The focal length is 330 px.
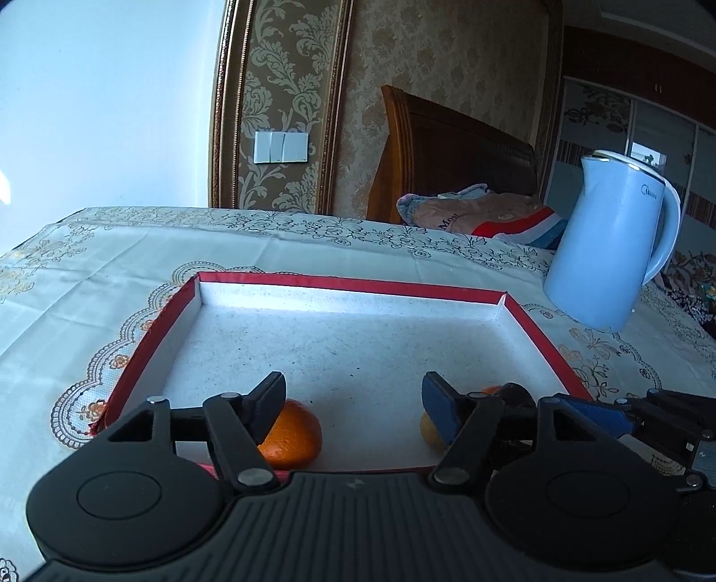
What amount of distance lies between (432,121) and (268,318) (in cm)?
125.6

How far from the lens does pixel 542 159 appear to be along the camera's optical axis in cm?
251.9

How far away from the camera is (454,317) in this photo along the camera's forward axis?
0.333 metres

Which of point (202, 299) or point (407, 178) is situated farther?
point (407, 178)

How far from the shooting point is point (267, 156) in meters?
0.853

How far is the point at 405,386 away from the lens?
0.245 m

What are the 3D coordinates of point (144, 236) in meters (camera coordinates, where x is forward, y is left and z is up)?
(0.437, 0.325, 0.095)

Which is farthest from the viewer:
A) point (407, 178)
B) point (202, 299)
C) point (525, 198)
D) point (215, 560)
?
point (525, 198)

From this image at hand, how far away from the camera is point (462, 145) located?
4.667ft

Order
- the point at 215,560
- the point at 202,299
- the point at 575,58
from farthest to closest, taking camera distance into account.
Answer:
the point at 575,58 → the point at 202,299 → the point at 215,560

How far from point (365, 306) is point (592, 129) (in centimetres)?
369.1

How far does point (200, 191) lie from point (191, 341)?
67.7cm

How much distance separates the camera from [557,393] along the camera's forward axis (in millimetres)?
235

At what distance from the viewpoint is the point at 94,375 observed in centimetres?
19.8

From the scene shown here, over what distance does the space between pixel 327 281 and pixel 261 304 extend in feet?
0.216

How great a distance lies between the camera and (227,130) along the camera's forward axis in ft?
2.402

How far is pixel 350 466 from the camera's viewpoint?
18.1 cm

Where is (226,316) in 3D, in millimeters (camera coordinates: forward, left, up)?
(290, 117, -17)

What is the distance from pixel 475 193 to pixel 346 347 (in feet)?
4.679

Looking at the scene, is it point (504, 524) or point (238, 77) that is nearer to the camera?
point (504, 524)

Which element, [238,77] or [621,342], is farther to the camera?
[238,77]

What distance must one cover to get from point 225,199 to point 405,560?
0.912m

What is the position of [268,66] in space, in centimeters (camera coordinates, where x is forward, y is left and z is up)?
(72.1, 23.1, 61.8)
